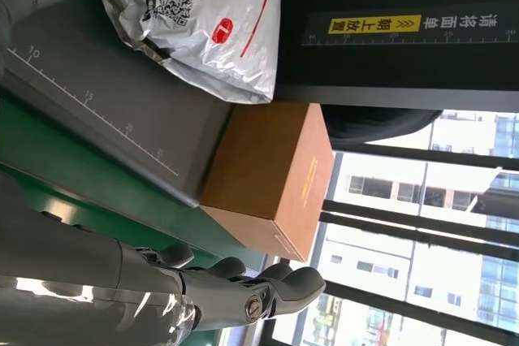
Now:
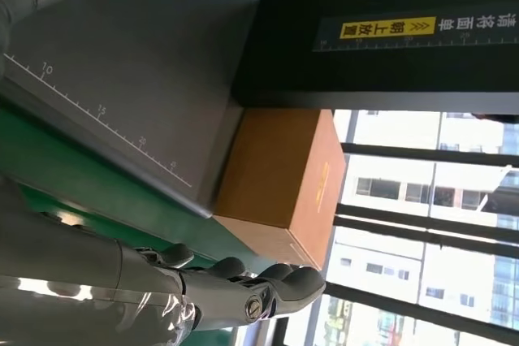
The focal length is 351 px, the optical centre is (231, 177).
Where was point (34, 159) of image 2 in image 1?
[21, 142]
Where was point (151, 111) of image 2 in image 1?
[139, 99]
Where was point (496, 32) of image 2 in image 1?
[478, 31]
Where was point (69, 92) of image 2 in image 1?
[56, 77]
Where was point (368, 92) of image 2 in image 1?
[355, 87]
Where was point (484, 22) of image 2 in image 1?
[467, 21]
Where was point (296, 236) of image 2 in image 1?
[281, 228]
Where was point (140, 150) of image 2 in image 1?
[127, 137]
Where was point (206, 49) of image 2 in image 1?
hidden
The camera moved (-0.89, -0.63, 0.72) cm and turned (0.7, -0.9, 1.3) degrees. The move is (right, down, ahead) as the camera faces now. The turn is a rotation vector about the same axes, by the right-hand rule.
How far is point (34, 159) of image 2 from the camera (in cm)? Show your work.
In image 1: (21, 142)
Lens distortion: small
With the camera's turn undone = (21, 142) rotated by (-0.7, 0.9, -1.3) degrees = (28, 151)
Disparity in y = 151 - 159 = -8 px, too small to triangulate
Depth by eye ≈ 25.8 cm
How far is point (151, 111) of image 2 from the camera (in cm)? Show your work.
In image 1: (139, 99)
Lens distortion: small
With the camera's turn undone = (139, 99) rotated by (-0.7, 0.9, -1.3) degrees = (143, 106)
Disparity in x = 143 - 151 = -8 px, too small to triangulate
Depth by eye ≈ 31.4 cm
